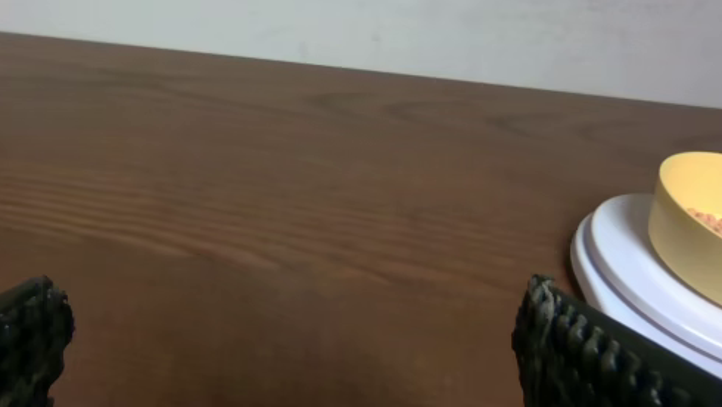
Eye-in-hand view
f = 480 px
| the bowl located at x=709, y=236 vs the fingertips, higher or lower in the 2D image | higher |
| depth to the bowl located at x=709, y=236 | 25.0 cm |
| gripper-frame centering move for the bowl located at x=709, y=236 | right by 21.7 cm and down by 8.3 cm |
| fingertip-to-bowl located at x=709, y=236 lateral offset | right by 21.7 cm |
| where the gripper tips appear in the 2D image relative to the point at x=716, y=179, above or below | below |
